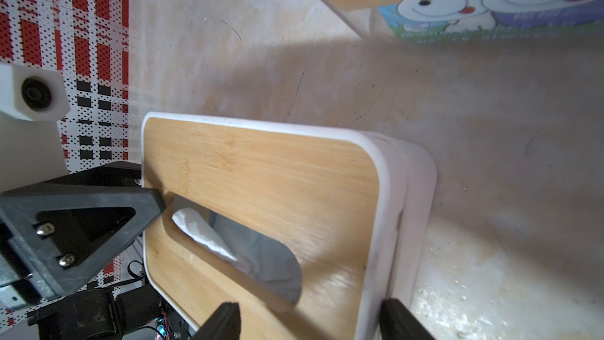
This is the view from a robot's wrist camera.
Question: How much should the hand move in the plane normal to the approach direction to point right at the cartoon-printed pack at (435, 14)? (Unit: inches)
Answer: right 2.2 inches and up 4.3 inches

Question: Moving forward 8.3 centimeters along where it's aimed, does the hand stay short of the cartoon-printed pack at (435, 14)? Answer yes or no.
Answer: no

